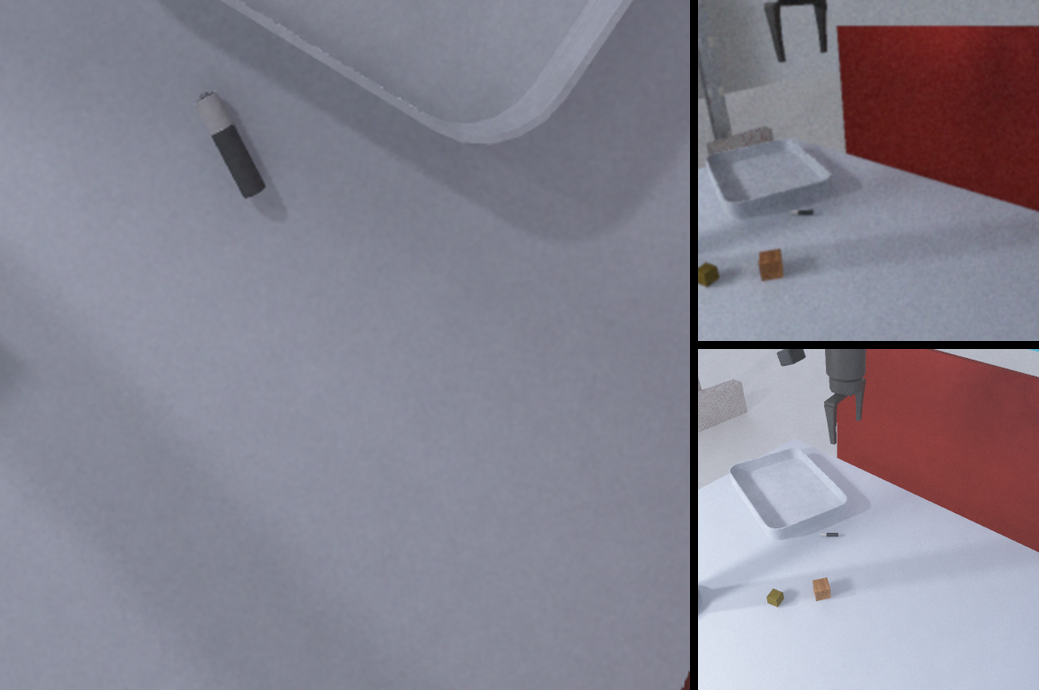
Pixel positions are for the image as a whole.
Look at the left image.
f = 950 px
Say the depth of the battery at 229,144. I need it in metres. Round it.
about 0.38 metres
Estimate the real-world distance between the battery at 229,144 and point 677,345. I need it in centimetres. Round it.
about 22 centimetres
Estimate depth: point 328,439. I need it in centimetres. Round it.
about 44 centimetres
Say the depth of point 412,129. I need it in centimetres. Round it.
about 39 centimetres
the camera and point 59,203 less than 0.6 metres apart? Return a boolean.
true
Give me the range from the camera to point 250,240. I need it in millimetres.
about 404 millimetres
